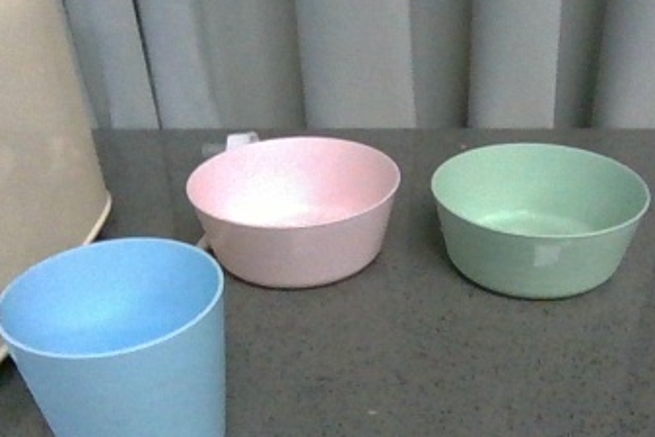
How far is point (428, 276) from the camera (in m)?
0.436
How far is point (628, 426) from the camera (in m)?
0.332
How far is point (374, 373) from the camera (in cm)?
35.9
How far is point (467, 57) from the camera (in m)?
0.627
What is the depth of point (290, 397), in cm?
34.6
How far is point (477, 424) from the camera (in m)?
0.330
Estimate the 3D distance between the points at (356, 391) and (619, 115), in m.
0.386
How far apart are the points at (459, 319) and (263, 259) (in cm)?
13.5
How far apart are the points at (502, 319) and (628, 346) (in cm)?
6.5
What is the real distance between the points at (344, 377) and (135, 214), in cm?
22.3
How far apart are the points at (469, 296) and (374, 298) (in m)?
0.053
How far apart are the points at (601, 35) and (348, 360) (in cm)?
39.3
